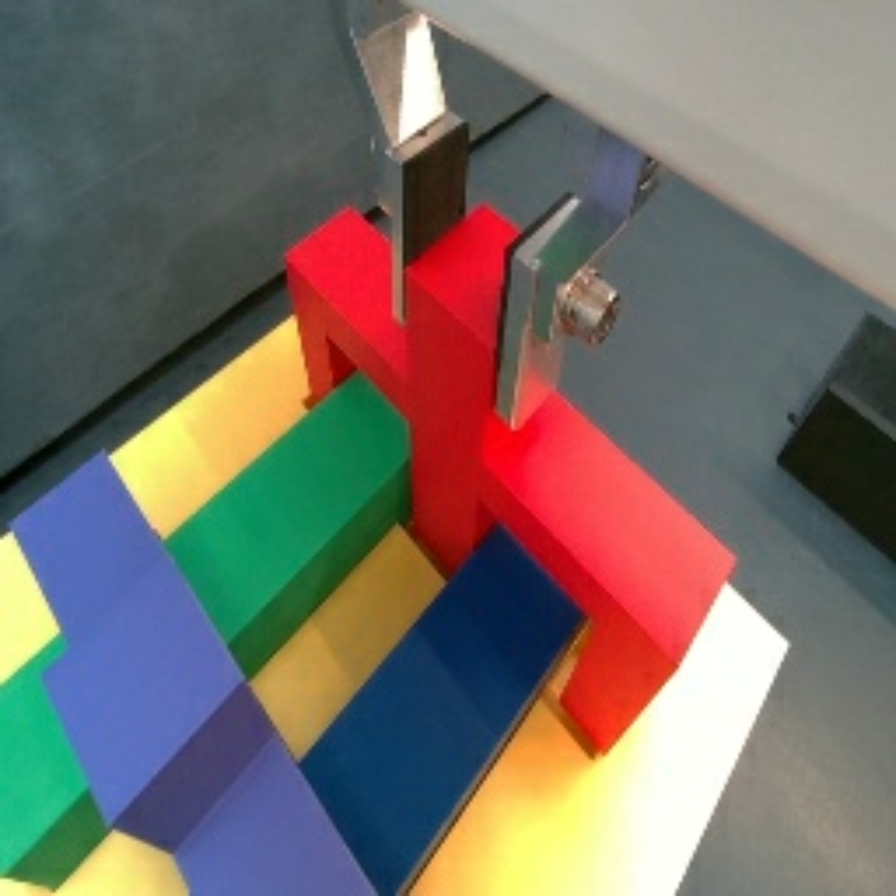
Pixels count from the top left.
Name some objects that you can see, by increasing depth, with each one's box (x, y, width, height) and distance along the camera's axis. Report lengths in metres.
purple block: [46, 556, 227, 294], 0.107 m
purple block: [175, 742, 199, 154], 0.129 m
green block: [0, 637, 108, 252], 0.143 m
dark blue block: [301, 528, 283, 364], 0.154 m
dark blue block: [10, 455, 154, 185], 0.161 m
yellow board: [413, 588, 375, 308], 0.175 m
green block: [168, 374, 242, 302], 0.180 m
yellow board: [252, 528, 192, 232], 0.199 m
yellow board: [112, 322, 196, 214], 0.235 m
black box: [777, 315, 119, 245], 0.281 m

